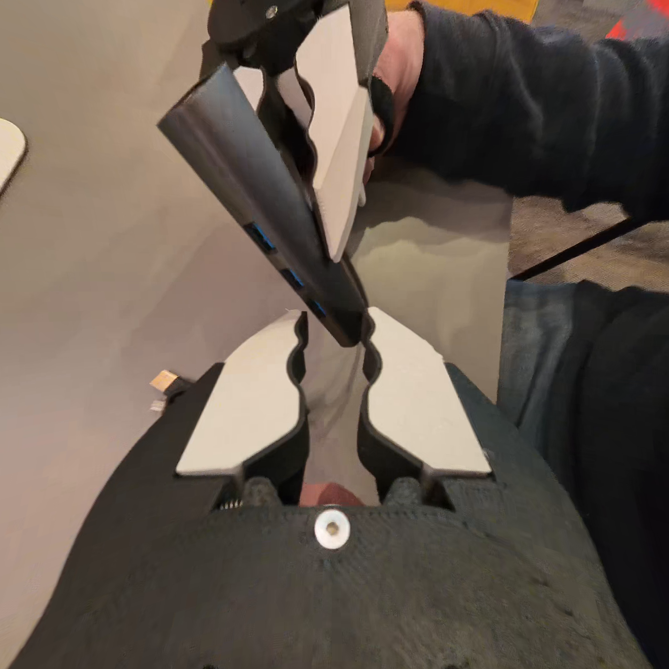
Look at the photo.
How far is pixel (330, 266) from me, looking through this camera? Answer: 11.4cm or so.
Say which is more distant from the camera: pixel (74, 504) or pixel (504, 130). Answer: Farther: pixel (504, 130)
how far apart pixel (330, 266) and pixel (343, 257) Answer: That's roughly 12.5cm.
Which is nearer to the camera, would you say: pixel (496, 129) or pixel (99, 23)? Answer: Should be pixel (496, 129).
